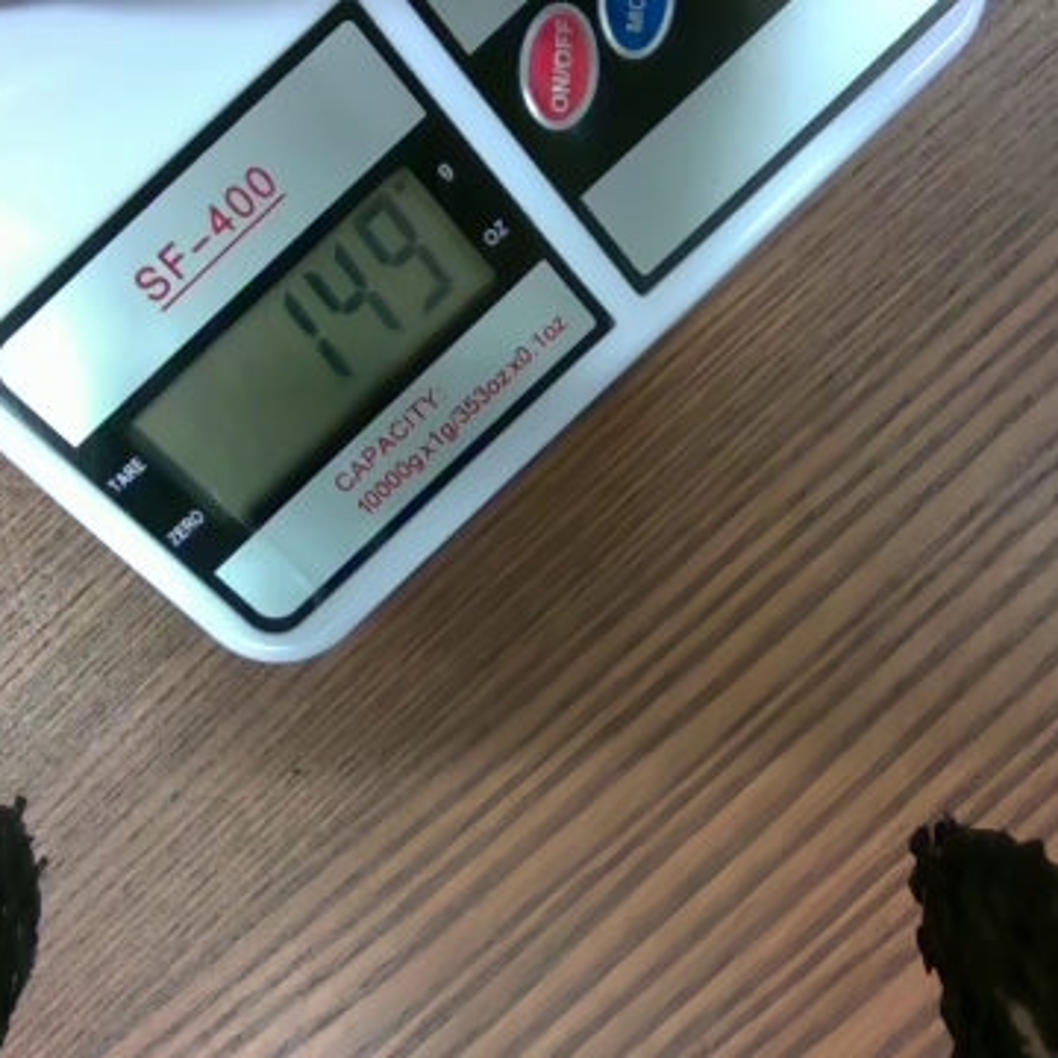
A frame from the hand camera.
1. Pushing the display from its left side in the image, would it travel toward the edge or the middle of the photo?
the middle
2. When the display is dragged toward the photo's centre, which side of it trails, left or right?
left
